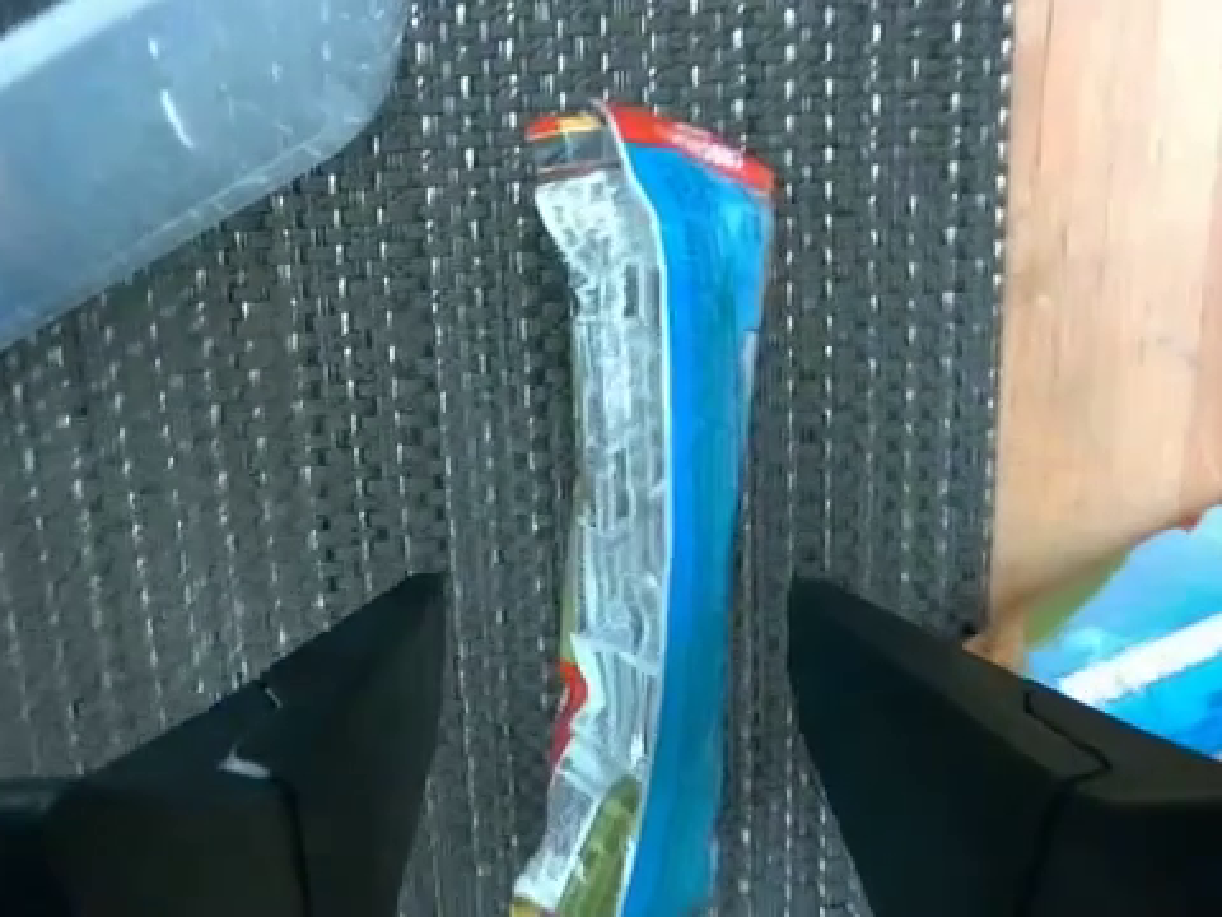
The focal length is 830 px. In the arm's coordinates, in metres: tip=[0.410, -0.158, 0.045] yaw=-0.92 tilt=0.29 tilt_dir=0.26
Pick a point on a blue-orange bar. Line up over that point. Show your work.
Blue-orange bar: at (1213, 599)
Spot straight below the gripper: (591, 575)
Offset right in the image ≈ 0.096 m
Offset up in the image ≈ -0.004 m
Image right, in the arm's axes = (cos(yaw), sin(yaw)) = (cos(-0.92), sin(-0.92)) = (0.606, -0.796)
Image up, in the arm's axes = (-sin(yaw), cos(yaw)) = (0.796, 0.606)
Move = offset right × image right + offset up × image up = 0.096 × (0.606, -0.796) + (-0.004) × (0.796, 0.606) = (0.055, -0.079) m
New position = tip + move = (0.410, -0.158) + (0.055, -0.079) = (0.465, -0.237) m
Distance to move = √(0.055² + (-0.079)²) = 0.096 m
Lined up before moving (within 0.02 m)? 0.096 ≥ 0.02, so no
